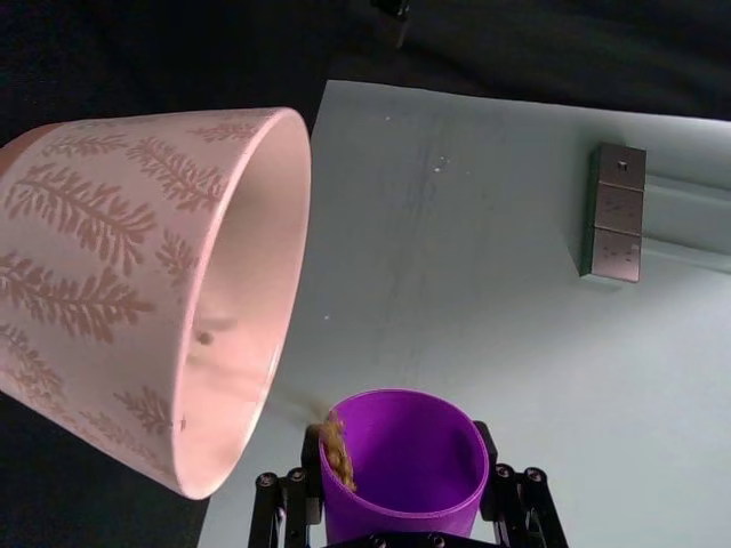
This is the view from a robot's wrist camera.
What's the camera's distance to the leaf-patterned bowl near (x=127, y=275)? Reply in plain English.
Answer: Its depth is about 10.2 centimeters.
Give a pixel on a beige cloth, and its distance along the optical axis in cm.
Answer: I can't tell, because I don't see any beige cloth.
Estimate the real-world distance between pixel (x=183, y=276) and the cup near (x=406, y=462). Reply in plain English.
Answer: About 10.7 centimeters, straight-line.
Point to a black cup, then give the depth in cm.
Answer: I can't spot any black cup.
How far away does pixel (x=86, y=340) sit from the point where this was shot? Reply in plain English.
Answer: It's roughly 10.5 centimeters from the lens.
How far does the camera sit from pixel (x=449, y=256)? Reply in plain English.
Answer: 80.8 centimeters.
